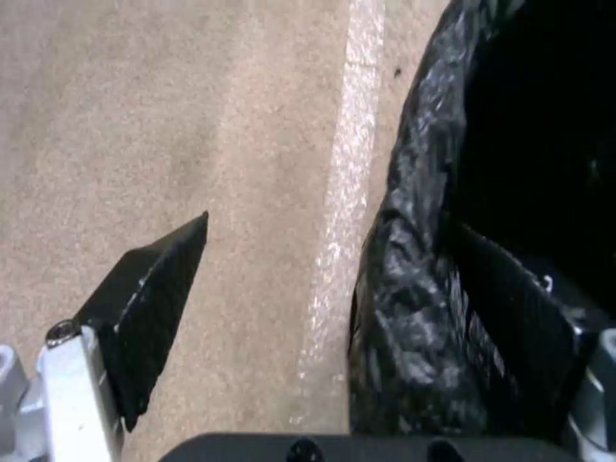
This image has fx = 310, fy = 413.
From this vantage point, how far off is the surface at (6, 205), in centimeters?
33.0 cm.

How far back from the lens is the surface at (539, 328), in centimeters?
7.8 cm.

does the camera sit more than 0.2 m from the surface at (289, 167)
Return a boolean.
True

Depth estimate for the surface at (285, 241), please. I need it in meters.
0.343 m.

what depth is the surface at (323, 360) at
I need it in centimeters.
32.4 cm.

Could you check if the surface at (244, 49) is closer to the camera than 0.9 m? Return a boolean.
True

